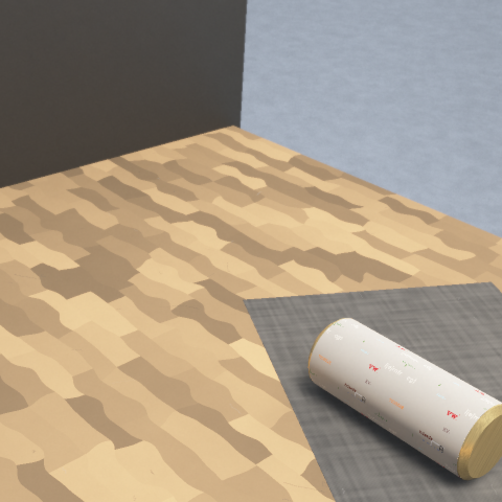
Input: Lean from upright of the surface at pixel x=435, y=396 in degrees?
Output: 59°
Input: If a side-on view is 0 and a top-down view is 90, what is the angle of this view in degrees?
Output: 27°
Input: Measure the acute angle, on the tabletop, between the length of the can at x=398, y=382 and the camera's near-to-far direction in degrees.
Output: 44°
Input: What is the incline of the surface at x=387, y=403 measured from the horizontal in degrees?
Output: 74°
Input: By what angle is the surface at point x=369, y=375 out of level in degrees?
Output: 54°
